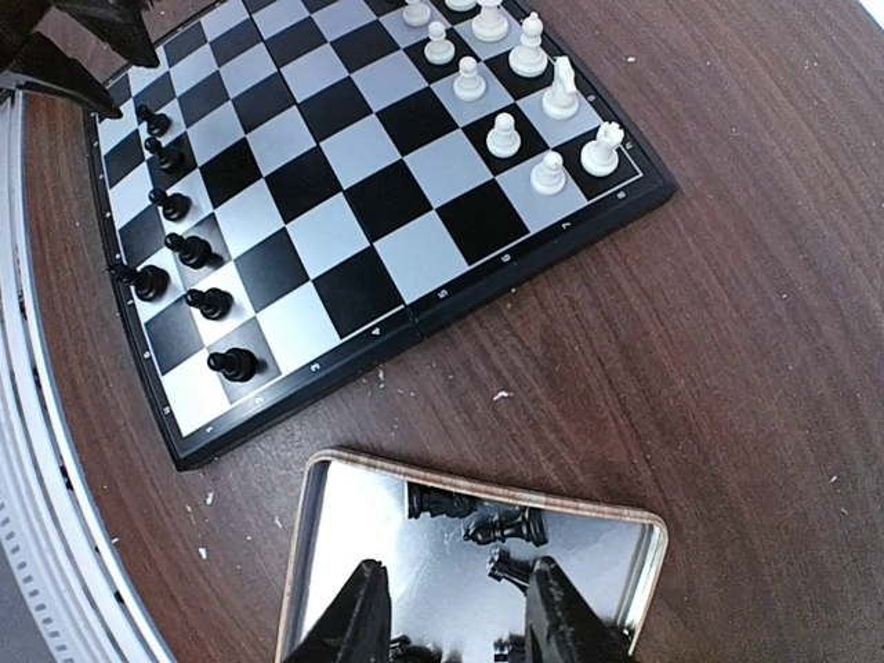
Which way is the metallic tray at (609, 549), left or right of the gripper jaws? right
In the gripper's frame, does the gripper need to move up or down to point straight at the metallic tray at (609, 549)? down
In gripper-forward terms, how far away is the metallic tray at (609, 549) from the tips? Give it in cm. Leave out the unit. 7.5
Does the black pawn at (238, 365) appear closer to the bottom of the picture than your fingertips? no
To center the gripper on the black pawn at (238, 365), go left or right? left
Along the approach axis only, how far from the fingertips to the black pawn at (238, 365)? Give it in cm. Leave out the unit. 11.0
